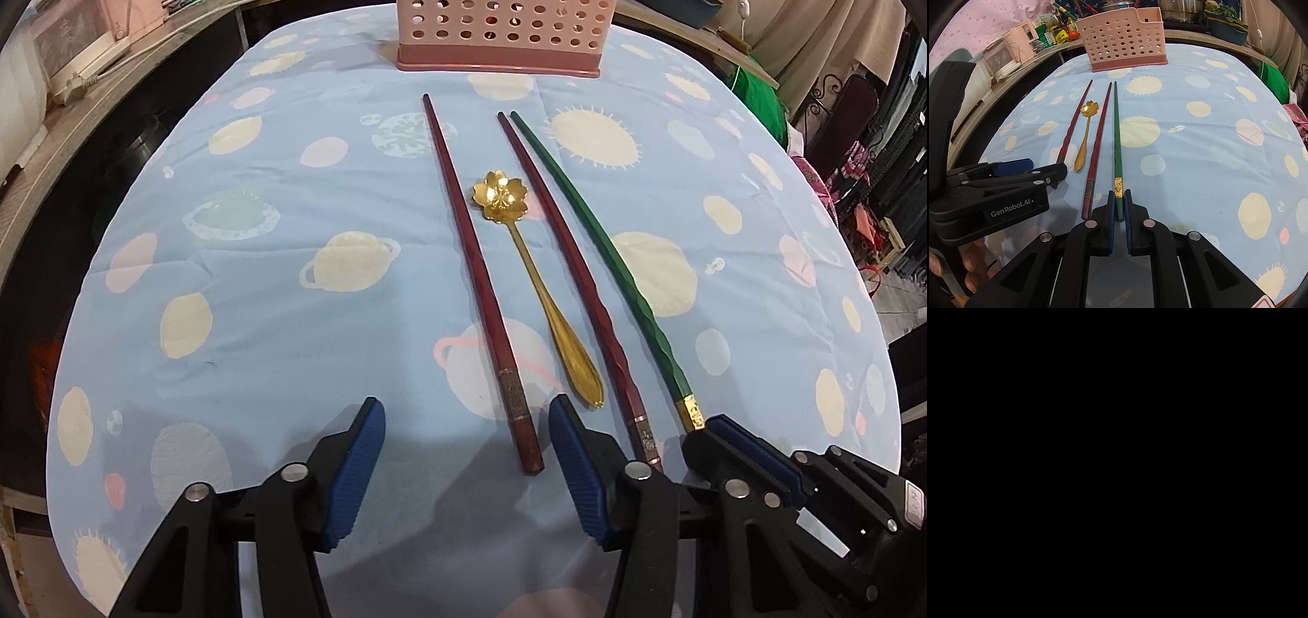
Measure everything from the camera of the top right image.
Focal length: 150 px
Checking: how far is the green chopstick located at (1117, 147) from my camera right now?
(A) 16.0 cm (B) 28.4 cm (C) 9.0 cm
(A)
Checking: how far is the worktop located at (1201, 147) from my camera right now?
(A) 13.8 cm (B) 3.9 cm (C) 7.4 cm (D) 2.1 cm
(A)
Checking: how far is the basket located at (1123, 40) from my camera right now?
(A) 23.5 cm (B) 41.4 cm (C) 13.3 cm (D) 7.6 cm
(A)
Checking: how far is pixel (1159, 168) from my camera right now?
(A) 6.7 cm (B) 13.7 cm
(B)
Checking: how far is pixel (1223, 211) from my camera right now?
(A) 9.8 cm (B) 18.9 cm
(A)
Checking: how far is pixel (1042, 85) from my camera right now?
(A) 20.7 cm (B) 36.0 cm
(B)
